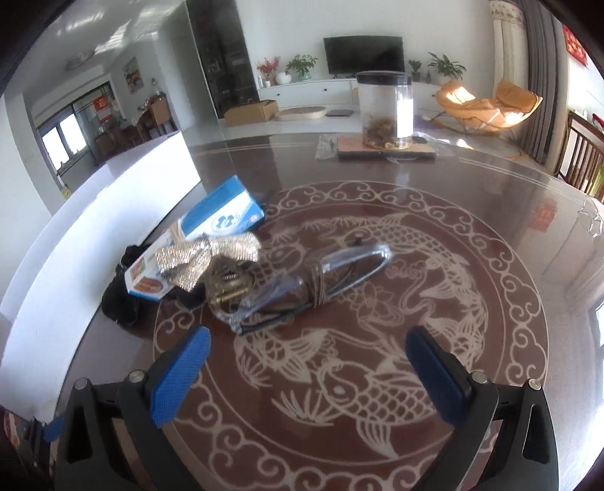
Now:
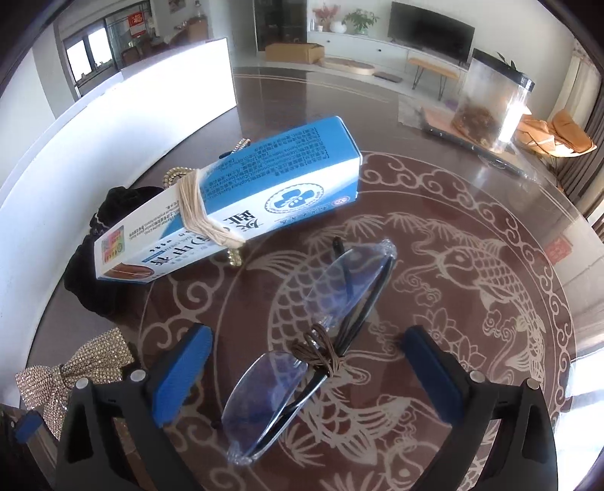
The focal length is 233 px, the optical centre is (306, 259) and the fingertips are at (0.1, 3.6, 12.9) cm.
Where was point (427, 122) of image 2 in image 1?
[338, 150]
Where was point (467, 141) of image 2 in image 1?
[373, 151]
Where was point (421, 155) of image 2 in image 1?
[332, 177]
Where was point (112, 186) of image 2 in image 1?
[127, 245]
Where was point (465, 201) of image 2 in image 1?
[367, 196]
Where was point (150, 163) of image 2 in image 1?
[149, 230]
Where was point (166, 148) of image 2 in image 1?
[159, 218]
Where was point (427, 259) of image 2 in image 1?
[330, 242]
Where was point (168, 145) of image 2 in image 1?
[160, 216]
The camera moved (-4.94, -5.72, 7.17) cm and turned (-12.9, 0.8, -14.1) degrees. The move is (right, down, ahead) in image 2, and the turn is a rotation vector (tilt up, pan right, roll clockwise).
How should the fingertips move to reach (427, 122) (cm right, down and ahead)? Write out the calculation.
Same point in image 1: (338, 150)
Lens distortion: too large to triangulate
Estimated depth ≈ 21.4 cm
Right of the camera ≈ 14.3 cm
Down from the camera ≈ -16.2 cm
Offset = (right, down, depth) − fingertips = (14.3, -16.2, 21.4) − (0.1, 3.6, 12.9) = (14.2, -19.8, 8.5) cm
Would the fingertips close on that exact spot? no
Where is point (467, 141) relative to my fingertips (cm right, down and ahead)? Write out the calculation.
Same point in image 1: (373, 151)
Lens distortion: too large to triangulate
Estimated depth ≈ 20.1 cm
Right of the camera ≈ 19.1 cm
Down from the camera ≈ -14.0 cm
Offset = (right, down, depth) − fingertips = (19.1, -14.0, 20.1) − (0.1, 3.6, 12.9) = (19.0, -17.6, 7.2) cm
Would the fingertips close on that exact spot? no
